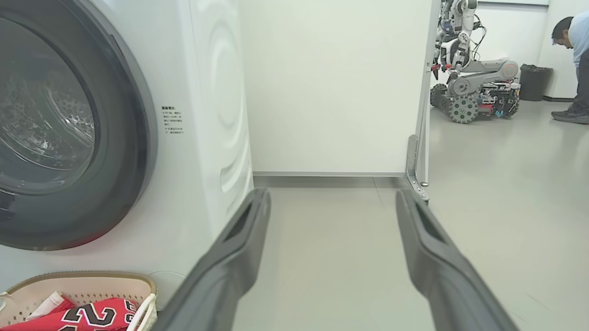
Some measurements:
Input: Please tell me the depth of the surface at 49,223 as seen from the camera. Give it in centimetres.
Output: 59.4 cm
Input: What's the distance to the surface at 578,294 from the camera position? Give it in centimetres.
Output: 72.2 cm
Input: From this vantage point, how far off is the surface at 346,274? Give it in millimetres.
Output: 857 mm
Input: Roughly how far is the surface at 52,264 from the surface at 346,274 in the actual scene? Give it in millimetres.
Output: 668 mm
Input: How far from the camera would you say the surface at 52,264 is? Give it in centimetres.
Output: 66.7 cm
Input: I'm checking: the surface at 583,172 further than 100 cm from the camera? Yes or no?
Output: Yes
